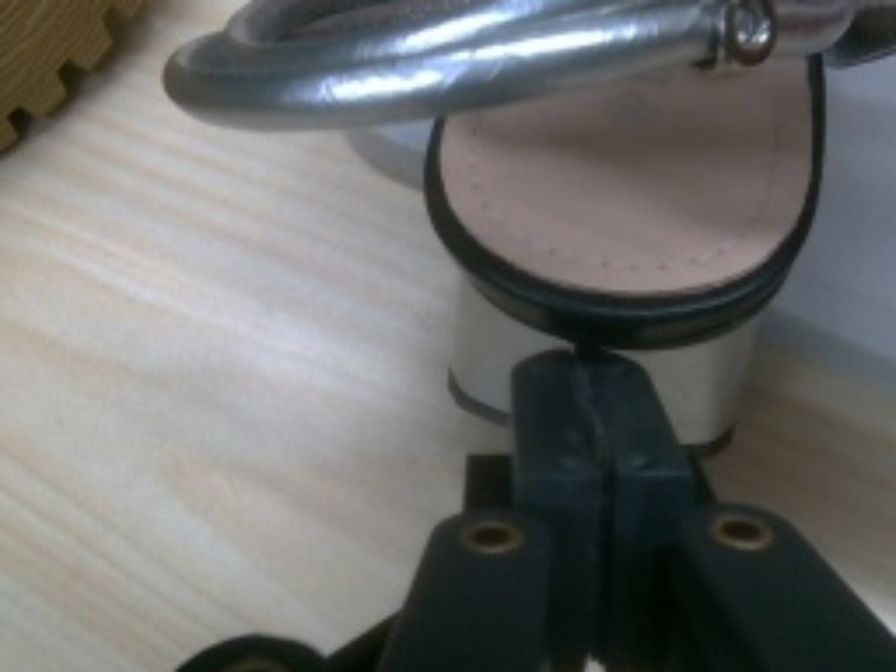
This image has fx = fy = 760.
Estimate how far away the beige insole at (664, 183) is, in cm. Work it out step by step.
Physical size ~ 4.3 cm
Edges: (459, 218), (811, 159)
Size in the image = sqrt((811 - 459)**2 + (218 - 159)**2) = 357 px
Depth = focal length * physical size / size in the image = 760 * 4.3 / 357 = 9.2 cm
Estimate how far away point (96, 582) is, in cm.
14.1
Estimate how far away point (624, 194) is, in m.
0.092
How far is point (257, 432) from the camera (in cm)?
15.1
